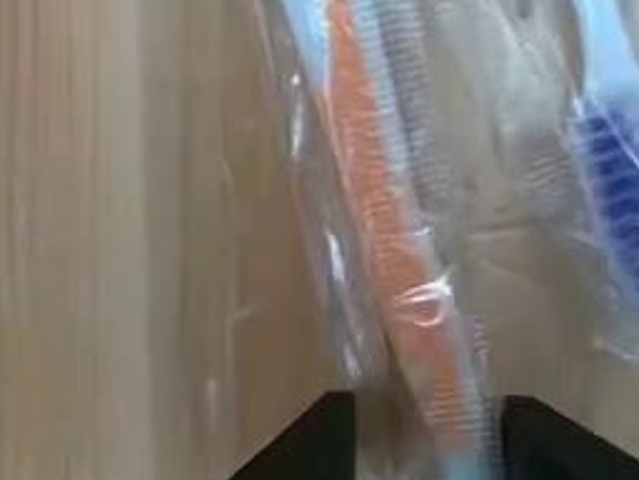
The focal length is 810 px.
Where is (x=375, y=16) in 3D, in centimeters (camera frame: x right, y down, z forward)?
(0.7, -2.8, 10.6)

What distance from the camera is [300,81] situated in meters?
0.107

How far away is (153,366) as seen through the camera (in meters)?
0.110

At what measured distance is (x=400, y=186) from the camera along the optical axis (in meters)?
0.107

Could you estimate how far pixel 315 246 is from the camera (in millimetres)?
108

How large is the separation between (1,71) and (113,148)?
0.017 m

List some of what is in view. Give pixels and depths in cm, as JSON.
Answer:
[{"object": "blue-bristled toothbrush", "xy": [625, 161], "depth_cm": 10.6}, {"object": "orange wrapped toothbrush", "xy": [393, 298], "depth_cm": 10.8}]

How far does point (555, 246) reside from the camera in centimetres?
10.7

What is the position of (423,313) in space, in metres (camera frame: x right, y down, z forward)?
(0.014, 0.010, 0.108)

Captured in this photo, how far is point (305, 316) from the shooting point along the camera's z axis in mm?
109

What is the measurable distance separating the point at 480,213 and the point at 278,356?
0.033m

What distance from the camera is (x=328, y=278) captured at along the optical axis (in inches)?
4.26

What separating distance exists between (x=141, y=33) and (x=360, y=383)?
0.176ft

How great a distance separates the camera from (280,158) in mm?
107

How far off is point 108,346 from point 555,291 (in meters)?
0.060
